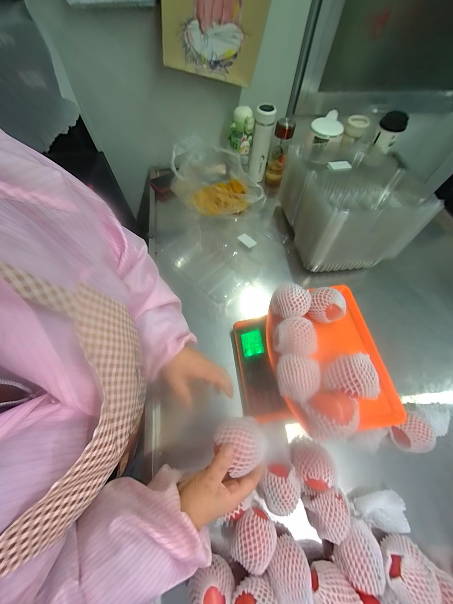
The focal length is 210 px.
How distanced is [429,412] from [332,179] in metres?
0.613

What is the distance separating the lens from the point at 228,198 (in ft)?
2.473

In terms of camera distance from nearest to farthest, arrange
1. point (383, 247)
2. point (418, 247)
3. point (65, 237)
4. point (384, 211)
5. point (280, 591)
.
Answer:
point (65, 237), point (280, 591), point (384, 211), point (383, 247), point (418, 247)

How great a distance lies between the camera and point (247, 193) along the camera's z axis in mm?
743

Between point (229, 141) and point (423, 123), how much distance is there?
77.2 cm

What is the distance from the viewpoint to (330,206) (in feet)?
1.558

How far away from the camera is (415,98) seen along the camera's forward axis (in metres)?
0.751

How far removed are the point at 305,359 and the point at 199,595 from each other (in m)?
0.391

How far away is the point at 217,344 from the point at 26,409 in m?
0.441

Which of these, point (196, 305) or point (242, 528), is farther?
point (196, 305)

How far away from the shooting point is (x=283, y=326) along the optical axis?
0.396 m

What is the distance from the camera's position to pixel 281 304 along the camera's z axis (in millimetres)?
419

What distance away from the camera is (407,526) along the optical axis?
37.1 cm

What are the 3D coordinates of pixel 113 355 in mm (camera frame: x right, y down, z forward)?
(-130, 61, 237)

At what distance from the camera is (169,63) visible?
571mm

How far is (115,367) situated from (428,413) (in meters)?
0.634

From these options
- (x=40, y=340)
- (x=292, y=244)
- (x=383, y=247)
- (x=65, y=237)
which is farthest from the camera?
(x=292, y=244)

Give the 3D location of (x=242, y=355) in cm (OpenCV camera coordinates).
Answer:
(3.9, 13.2, 51.1)

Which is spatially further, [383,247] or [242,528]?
[383,247]

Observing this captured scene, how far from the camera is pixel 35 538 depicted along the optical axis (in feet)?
0.545

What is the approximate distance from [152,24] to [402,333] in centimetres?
104.5

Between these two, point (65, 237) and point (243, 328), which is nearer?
point (65, 237)

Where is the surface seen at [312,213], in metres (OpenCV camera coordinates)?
(0.235, -0.242, 0.564)
